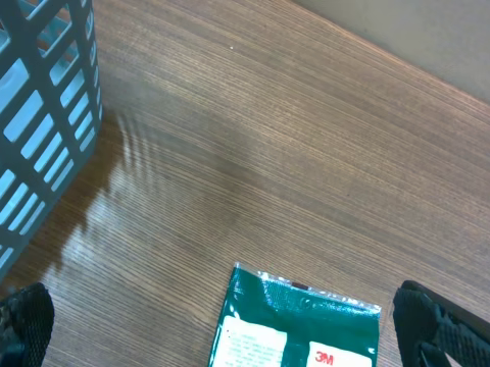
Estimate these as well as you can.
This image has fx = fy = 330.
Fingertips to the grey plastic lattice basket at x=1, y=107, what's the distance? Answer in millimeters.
128 millimeters.
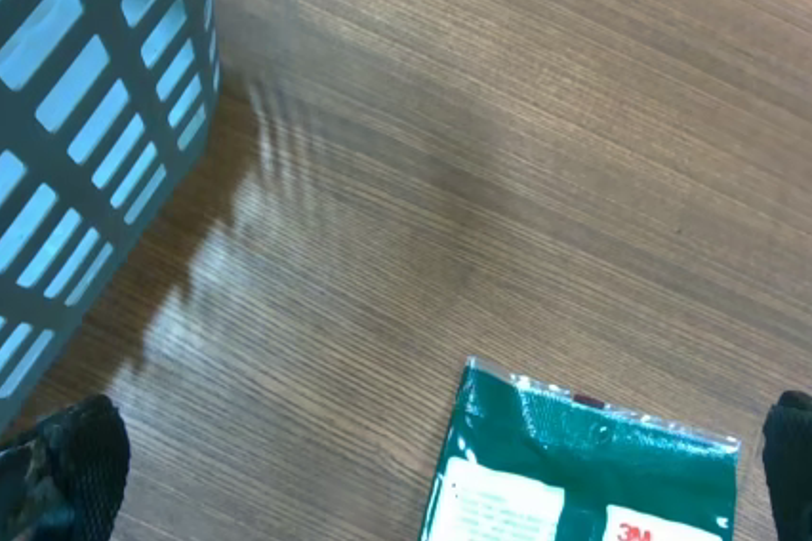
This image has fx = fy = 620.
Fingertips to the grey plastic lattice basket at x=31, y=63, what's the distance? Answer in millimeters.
129 millimeters.
